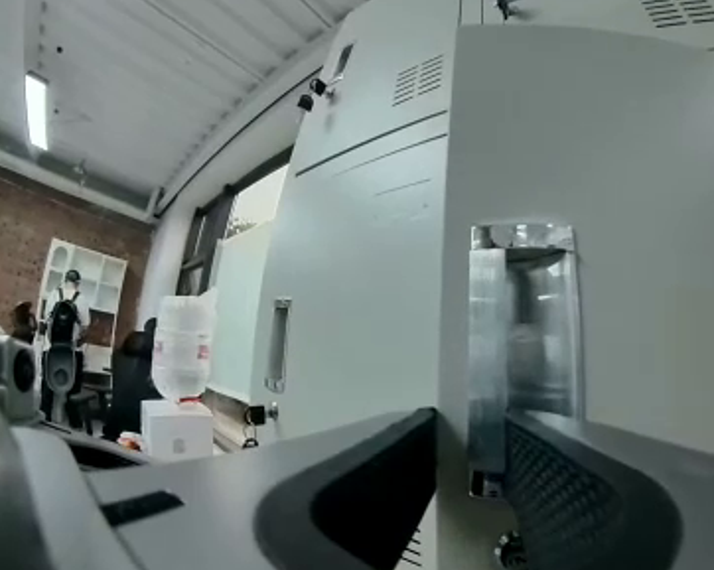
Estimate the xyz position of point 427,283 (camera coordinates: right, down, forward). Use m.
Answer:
(0.055, -0.001, 0.235)

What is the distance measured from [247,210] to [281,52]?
4.974ft

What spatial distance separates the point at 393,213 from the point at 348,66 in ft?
1.123

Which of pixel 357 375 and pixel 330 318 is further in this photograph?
pixel 330 318

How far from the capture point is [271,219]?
2559mm

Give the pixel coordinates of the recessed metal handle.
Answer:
(521, 336)

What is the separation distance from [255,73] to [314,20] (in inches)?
28.04

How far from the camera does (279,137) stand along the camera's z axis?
238.9 centimetres

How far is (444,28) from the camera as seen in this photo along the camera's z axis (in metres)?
0.303

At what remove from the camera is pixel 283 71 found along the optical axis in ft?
6.214

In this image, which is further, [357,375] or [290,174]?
[290,174]

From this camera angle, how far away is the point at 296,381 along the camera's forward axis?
1.098ft

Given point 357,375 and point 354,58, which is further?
point 354,58

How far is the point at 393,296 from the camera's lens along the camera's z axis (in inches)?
10.12

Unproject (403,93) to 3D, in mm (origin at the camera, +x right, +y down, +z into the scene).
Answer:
(41, -227, 319)

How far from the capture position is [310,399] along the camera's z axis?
31.2cm

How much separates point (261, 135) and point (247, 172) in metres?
0.720

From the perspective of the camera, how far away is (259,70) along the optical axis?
2.051 meters
